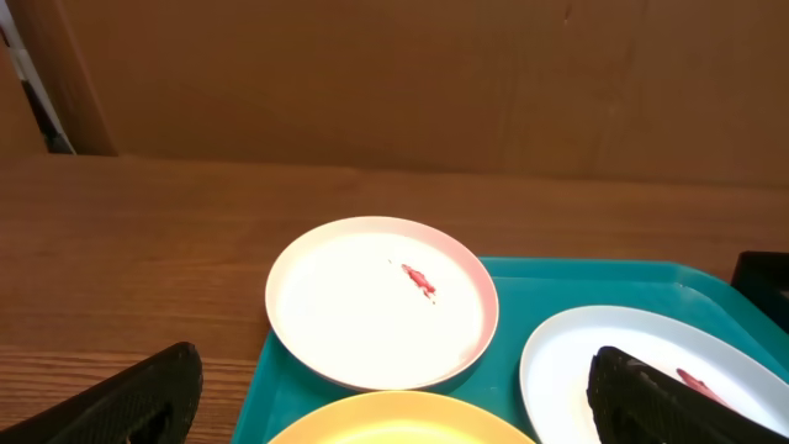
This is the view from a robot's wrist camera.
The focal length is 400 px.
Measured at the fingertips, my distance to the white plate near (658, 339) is 12.1 inches.
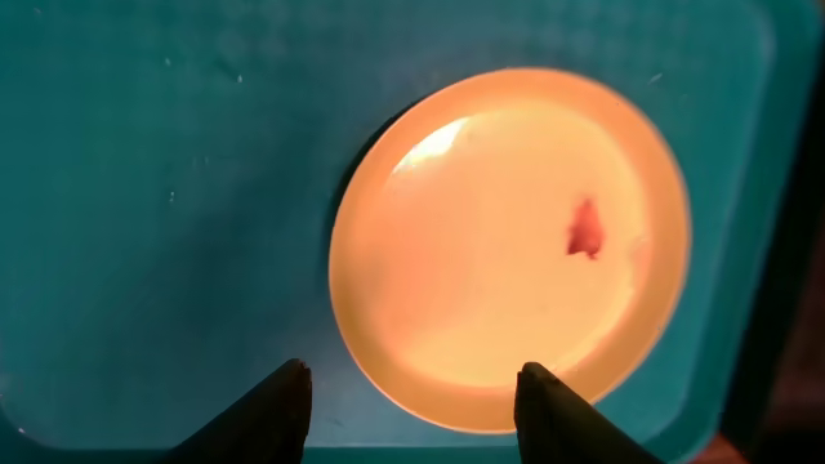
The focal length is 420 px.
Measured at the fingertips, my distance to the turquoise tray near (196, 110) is 6.6 inches.
